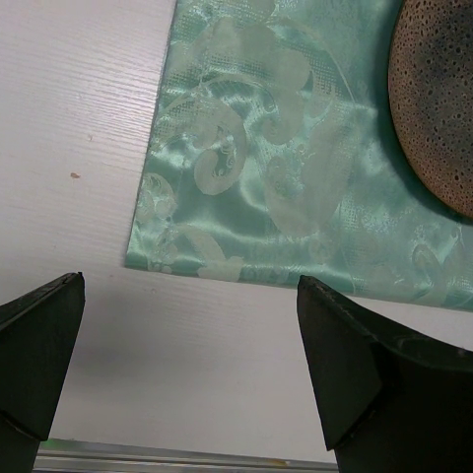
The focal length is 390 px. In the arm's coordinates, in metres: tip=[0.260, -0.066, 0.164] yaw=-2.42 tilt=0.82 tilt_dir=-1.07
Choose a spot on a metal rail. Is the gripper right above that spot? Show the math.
Metal rail: at (191, 458)
Going straight down, the gripper lands at: (152, 245)
Gap right in the picture: about 0.033 m
Gap up in the picture: about -0.187 m
Picture right, in the arm's axes = (cos(yaw), sin(yaw)) = (cos(-2.42), sin(-2.42)) = (-0.751, -0.661)
Picture up, in the arm's axes = (-sin(yaw), cos(yaw)) = (0.661, -0.751)
Move = gap right * picture right + gap up * picture up = 0.033 * (-0.751, -0.661) + (-0.187) * (0.661, -0.751) = (-0.148, 0.119) m
Target = tip + move = (0.260, -0.066) + (-0.148, 0.119) = (0.112, 0.053) m
Length of the move = sqrt((-0.148)^2 + 0.119^2) = 0.190 m
Lined up (within 0.02 m)? 0.190 >= 0.02, so no
